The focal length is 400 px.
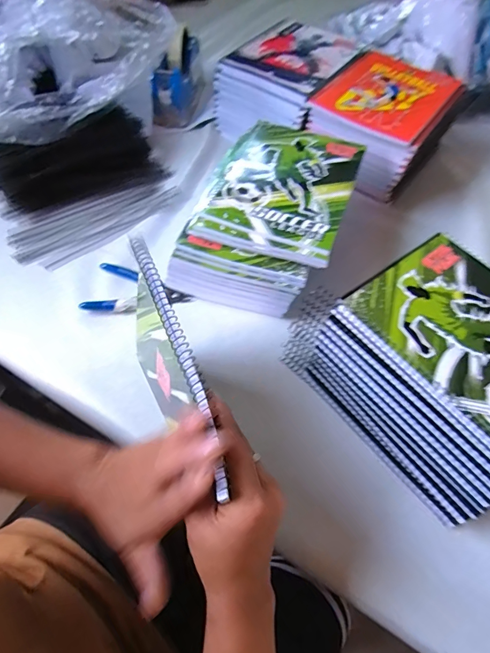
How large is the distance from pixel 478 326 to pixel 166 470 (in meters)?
0.280

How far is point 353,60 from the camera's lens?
0.613m

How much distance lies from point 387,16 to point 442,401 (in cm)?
70.8

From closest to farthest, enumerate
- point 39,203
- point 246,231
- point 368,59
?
point 246,231
point 39,203
point 368,59

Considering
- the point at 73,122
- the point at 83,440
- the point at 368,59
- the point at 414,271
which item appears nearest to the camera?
the point at 83,440

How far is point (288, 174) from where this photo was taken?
1.556 ft

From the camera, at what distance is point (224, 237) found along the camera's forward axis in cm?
43.6

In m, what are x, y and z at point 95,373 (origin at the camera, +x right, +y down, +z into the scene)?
(-0.163, 0.051, 0.440)

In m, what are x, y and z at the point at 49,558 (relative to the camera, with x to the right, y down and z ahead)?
(-0.201, 0.239, 0.413)

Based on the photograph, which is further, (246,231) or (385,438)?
(246,231)

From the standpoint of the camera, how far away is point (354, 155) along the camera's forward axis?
50.1 cm

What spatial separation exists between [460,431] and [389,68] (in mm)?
551

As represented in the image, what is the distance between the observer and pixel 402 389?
13.19 inches

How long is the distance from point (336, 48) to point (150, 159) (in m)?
0.334

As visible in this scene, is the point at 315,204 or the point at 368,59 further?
the point at 368,59

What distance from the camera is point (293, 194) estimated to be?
45.7 cm

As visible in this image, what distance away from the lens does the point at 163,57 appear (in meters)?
0.628

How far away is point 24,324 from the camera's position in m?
0.470

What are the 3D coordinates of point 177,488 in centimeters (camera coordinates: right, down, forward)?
(-4.2, 10.2, 25.2)

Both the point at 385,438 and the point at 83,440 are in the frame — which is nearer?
the point at 83,440

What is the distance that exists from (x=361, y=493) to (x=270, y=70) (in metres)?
0.564

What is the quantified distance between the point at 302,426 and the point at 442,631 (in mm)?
195

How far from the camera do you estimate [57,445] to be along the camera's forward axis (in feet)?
1.061
